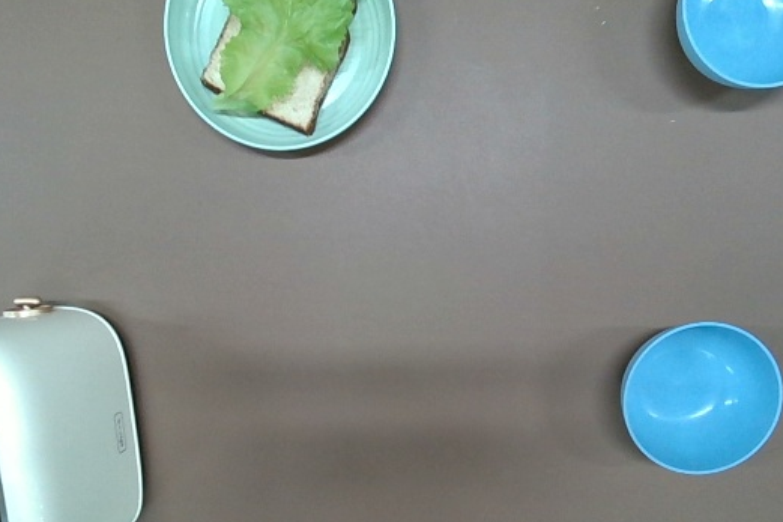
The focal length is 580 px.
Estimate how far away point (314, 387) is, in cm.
56.4
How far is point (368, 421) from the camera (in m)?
0.57
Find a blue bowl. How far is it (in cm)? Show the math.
Pixel: (704, 384)
Endpoints: (702, 322), (702, 473)
Span in pixels = 473 - 322 = 151 px
Physical span: about 13.4 cm
Depth = focal length * physical span / span in pixels = 580 * 13.4 / 151 = 51.5 cm
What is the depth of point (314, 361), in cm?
55.9
